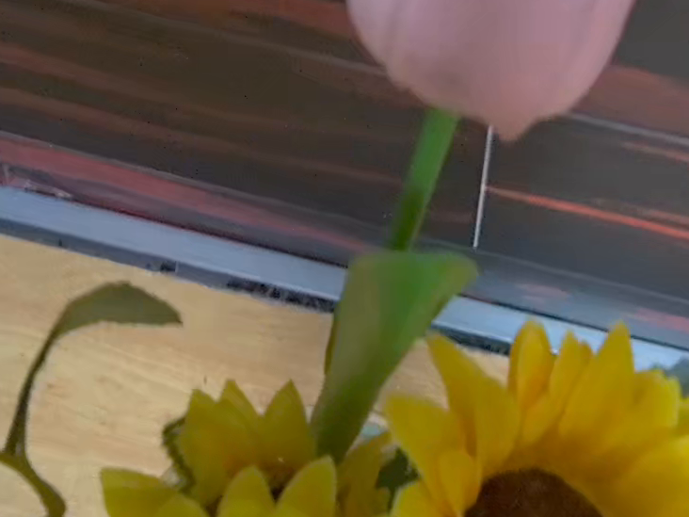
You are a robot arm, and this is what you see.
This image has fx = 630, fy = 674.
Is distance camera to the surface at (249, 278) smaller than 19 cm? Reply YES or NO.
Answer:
NO
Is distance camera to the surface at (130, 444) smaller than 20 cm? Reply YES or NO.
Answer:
NO
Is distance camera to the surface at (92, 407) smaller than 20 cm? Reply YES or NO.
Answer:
NO
